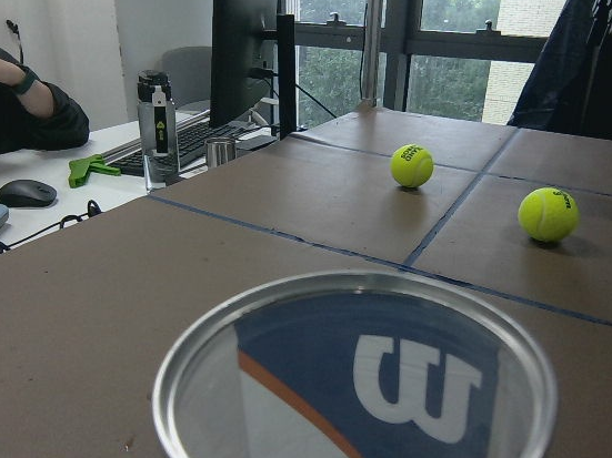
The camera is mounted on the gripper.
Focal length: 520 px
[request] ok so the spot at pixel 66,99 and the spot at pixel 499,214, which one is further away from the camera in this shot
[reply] spot at pixel 66,99
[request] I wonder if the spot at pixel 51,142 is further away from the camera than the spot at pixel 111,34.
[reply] nope
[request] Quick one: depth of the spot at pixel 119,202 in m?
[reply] 1.00
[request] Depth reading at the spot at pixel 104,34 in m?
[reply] 2.20
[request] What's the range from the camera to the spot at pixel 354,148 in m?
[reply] 1.02
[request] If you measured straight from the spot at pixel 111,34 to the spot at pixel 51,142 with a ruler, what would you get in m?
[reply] 1.11
